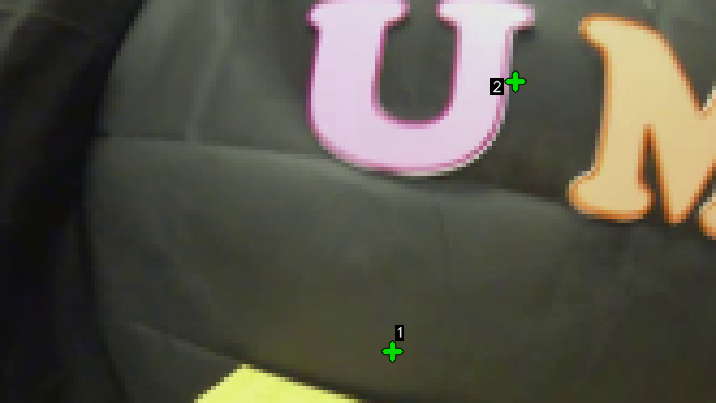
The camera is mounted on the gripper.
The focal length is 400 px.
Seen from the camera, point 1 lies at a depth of 0.45 m.
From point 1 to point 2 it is 0.41 m.
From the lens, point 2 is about 0.42 m away.
